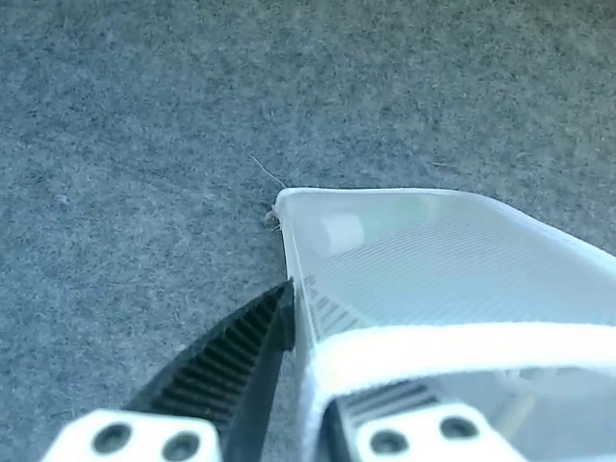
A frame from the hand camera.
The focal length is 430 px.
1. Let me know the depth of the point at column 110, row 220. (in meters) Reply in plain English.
Its depth is about 0.265 metres.
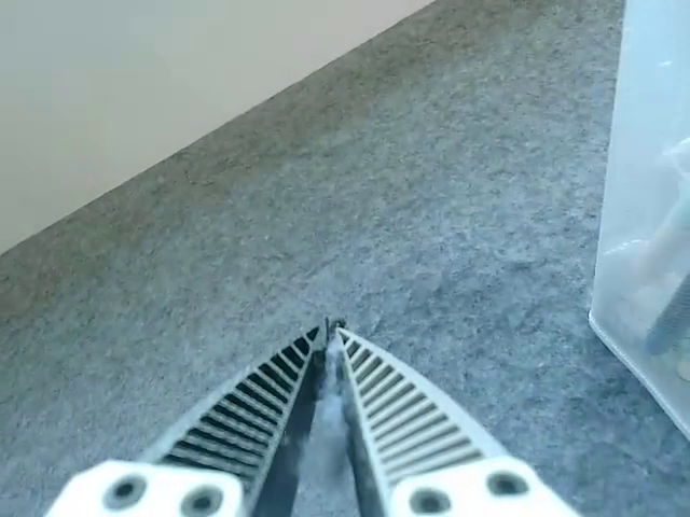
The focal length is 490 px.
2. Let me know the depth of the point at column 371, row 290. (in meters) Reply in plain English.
Its depth is about 0.312 metres.
